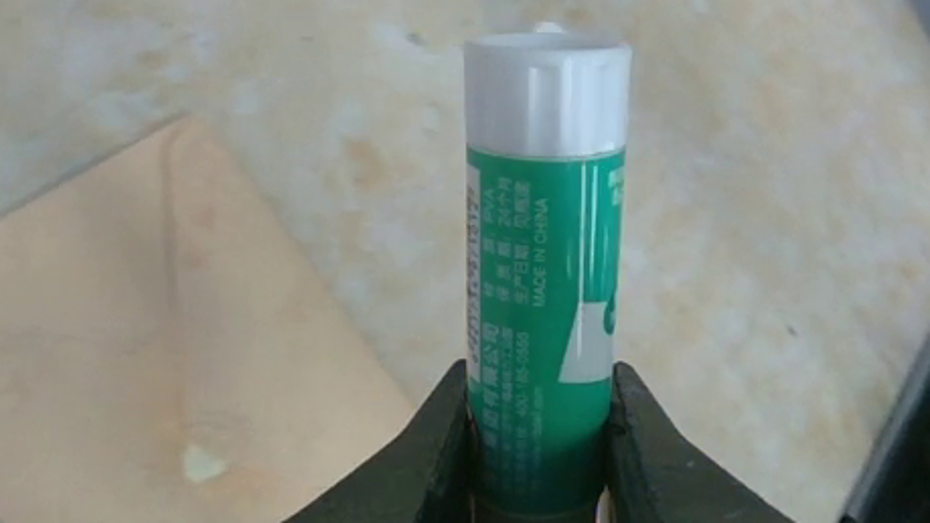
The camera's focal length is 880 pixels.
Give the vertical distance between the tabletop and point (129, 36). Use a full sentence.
Relative to the tabletop, the height of point (129, 36) is 0 mm.
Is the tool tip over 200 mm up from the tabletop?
Nope.
